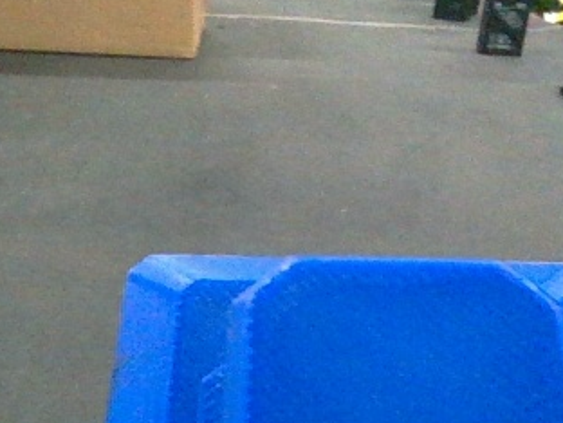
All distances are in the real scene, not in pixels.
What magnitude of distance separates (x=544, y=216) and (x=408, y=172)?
0.496 feet

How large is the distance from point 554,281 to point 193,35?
1118 millimetres

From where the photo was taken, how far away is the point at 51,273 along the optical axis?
556 millimetres

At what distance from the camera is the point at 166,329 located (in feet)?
0.226

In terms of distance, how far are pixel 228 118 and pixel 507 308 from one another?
2.841 ft

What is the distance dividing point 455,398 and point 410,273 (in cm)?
1.3

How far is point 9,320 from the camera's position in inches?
19.49

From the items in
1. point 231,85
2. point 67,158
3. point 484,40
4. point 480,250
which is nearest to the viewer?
point 480,250

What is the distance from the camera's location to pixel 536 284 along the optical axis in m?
0.072

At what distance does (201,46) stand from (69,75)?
278 mm

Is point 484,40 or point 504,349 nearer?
point 504,349

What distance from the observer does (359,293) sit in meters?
0.069

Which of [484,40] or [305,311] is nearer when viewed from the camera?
[305,311]

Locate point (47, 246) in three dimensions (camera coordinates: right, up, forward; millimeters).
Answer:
(-192, -30, 596)

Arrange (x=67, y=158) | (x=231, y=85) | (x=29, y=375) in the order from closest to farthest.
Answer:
(x=29, y=375) → (x=67, y=158) → (x=231, y=85)

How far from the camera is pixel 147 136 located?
849 mm

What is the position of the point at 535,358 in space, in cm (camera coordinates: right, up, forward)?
(2.3, -1.4, 6.7)

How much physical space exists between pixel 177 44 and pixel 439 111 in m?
0.413

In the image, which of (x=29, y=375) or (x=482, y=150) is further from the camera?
(x=482, y=150)

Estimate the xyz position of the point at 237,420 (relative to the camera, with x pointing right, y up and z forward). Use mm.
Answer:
(-4, -18, 61)

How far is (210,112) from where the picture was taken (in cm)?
94.0

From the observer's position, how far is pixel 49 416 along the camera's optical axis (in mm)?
410

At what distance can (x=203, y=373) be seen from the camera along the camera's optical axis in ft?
0.222
